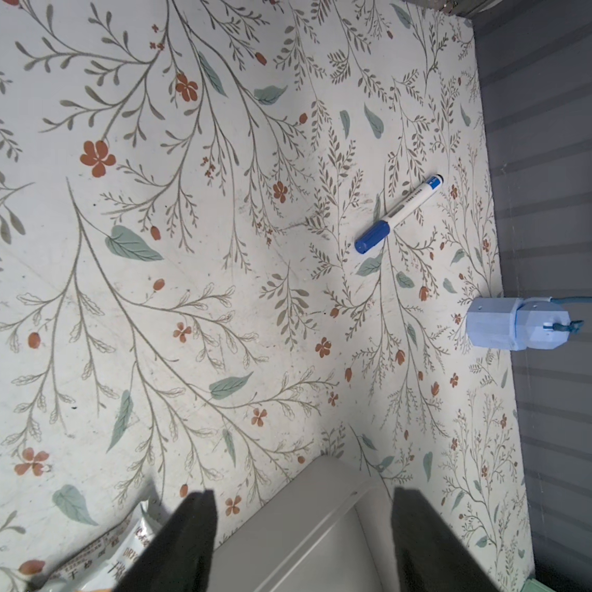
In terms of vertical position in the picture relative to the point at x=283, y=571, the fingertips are further up.
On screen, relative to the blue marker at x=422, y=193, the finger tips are lower.
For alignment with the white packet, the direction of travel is left.
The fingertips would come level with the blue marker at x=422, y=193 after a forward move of 30.9 centimeters.
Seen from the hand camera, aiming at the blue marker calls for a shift up.
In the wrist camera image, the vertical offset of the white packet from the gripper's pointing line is 12.6 centimeters down.
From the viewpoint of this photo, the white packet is 19.1 centimeters away.
